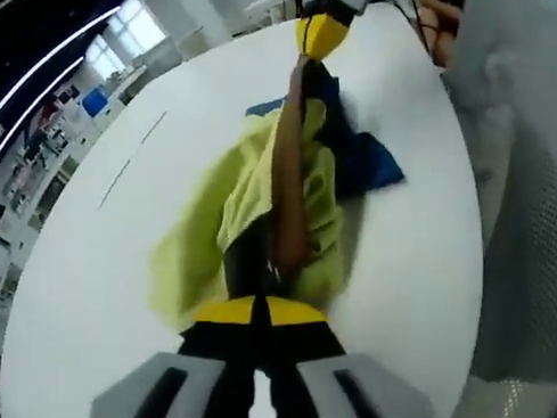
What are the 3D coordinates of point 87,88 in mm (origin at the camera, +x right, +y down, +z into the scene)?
(-5009, -3172, 4228)

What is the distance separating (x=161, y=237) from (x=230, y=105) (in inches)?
9.81

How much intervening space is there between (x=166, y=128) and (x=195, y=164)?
8.57 inches

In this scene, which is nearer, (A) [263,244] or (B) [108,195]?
(A) [263,244]

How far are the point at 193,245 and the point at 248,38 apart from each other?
788mm

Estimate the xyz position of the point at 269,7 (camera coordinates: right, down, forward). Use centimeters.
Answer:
(-3.6, -183.2, 162.3)

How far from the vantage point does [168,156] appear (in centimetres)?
36.7

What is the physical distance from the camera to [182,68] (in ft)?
2.63

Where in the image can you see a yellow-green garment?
[190,248]

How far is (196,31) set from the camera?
2737 mm

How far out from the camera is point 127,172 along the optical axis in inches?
16.54

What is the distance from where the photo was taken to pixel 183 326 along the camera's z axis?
0.445 ft

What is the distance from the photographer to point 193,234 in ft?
0.51

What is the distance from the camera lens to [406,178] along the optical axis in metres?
0.18

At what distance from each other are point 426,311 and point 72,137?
281.1 cm

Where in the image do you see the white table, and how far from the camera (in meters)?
(98, 316), 0.224 meters

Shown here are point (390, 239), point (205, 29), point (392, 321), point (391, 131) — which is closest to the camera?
point (392, 321)

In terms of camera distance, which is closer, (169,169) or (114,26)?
(169,169)

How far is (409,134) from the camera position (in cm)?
19.7
